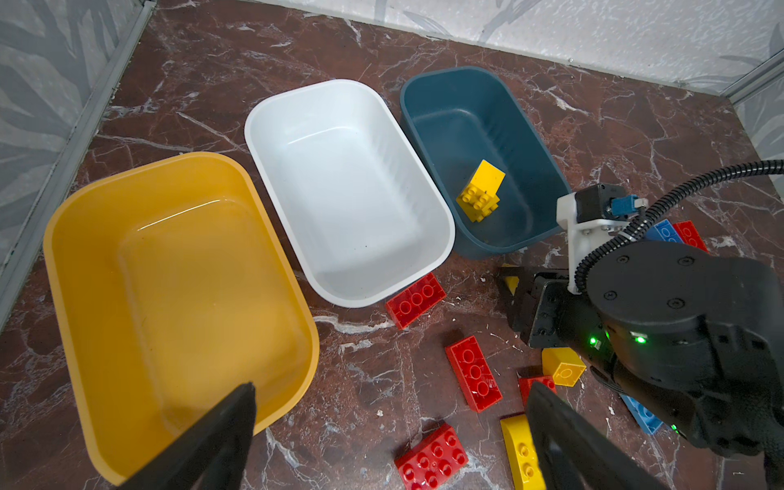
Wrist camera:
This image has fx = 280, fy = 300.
Query: Picture-wise, is the white tub at <360, 206> up or down from the small yellow lego at <562, 363>?
Result: Up.
Query: In which horizontal direction in the image must the white tub at <360, 206> be moved to line up with the gripper?
Result: Right.
Query: Should the robot shift its gripper right or left to make more space between the gripper and the small yellow lego at <562, 363>?
Result: Left.
